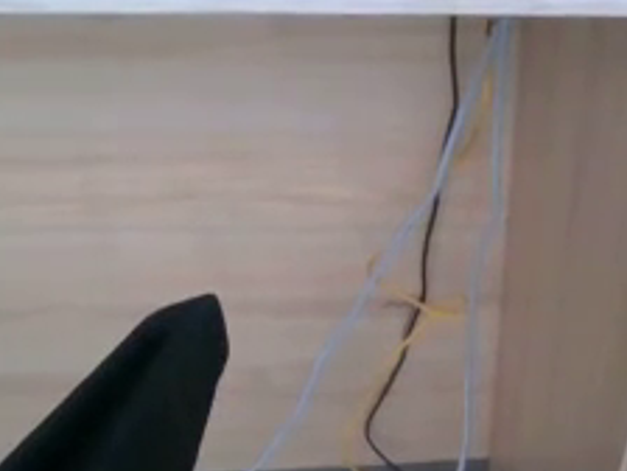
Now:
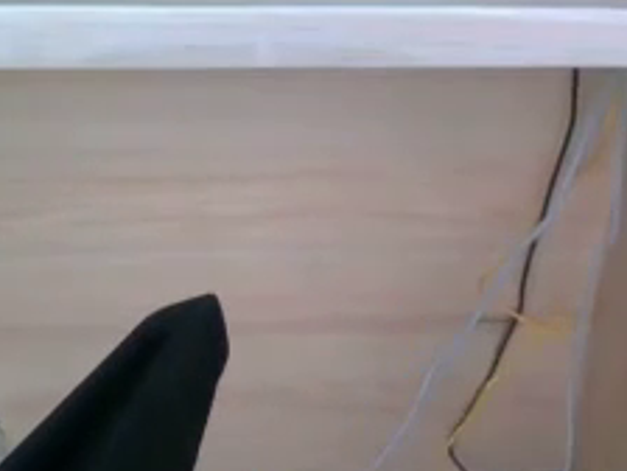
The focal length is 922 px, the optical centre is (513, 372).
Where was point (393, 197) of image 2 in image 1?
[284, 179]
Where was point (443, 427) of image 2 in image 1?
[350, 413]
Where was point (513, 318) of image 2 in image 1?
[410, 302]
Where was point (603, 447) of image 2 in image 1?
[504, 430]
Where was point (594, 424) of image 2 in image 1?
[499, 408]
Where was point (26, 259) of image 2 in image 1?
out of view
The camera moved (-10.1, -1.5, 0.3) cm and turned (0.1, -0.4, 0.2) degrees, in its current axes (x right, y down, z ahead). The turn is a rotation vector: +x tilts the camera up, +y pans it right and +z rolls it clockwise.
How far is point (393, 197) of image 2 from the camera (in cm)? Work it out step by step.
In image 1: (284, 179)
Lens distortion: small
Without the rotation = (284, 179) rotated by (-0.1, 0.4, -0.2) degrees = (290, 182)
Disparity in x = 290 - 393 = -103 px
Pixels from centre = 290 - 513 = -223 px
Depth = (focal length · move right - pixels from centre · move ahead) / disparity = (922 · (-10.1) - (-223) · 0.3) / (-103) = (-9312.2 - (-66.9)) / (-103) = -9245.3 / (-103) = 89.8 cm
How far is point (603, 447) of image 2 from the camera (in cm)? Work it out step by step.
In image 1: (504, 430)
Lens distortion: small
Without the rotation = (504, 430) rotated by (-0.1, 0.4, -0.2) degrees = (511, 432)
Disparity in x = 511 - 603 = -92 px
Pixels from centre = 511 - 513 = -2 px
Depth = (focal length · move right - pixels from centre · move ahead) / disparity = (922 · (-10.1) - (-2) · 0.3) / (-92) = (-9312.2 - (-0.6)) / (-92) = -9311.6 / (-92) = 101.2 cm
